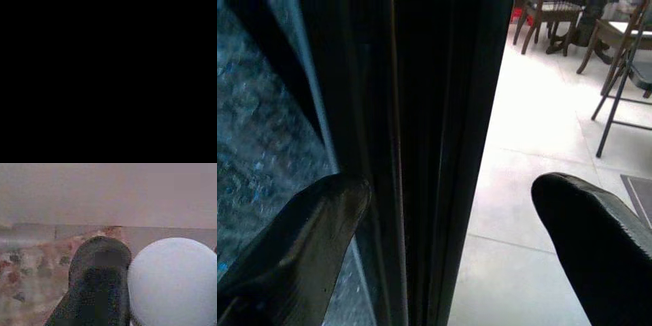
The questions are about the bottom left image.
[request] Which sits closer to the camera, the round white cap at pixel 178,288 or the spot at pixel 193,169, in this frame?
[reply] round white cap at pixel 178,288
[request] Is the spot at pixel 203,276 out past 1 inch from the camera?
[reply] Yes
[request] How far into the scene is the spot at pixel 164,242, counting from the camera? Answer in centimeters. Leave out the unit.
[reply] 8.7
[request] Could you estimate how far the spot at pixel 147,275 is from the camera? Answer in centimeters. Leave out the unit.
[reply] 8.2
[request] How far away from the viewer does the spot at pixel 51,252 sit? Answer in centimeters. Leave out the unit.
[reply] 67.5
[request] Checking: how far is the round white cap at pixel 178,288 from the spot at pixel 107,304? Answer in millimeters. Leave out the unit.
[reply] 21
